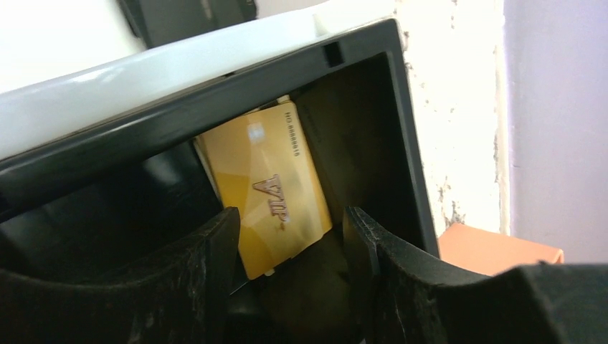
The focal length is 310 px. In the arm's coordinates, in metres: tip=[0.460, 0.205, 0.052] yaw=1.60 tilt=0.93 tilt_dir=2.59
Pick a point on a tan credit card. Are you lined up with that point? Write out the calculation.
Tan credit card: at (254, 150)
Spot straight below the gripper: (267, 203)
Gap right in the picture: about -0.008 m
Gap up in the picture: about 0.028 m
Picture right, in the arm's axes = (cos(yaw), sin(yaw)) = (cos(1.60), sin(1.60)) = (-0.029, 1.000)
Picture up, in the arm's axes = (-sin(yaw), cos(yaw)) = (-1.000, -0.029)
Move = gap right * picture right + gap up * picture up = -0.008 * (-0.029, 1.000) + 0.028 * (-1.000, -0.029) = (-0.028, -0.009) m
New position = tip + move = (0.460, 0.205) + (-0.028, -0.009) = (0.432, 0.196) m
Length of the move = sqrt((-0.028)^2 + (-0.009)^2) = 0.029 m
Lined up (within 0.02 m)? 0.029 >= 0.02, so no
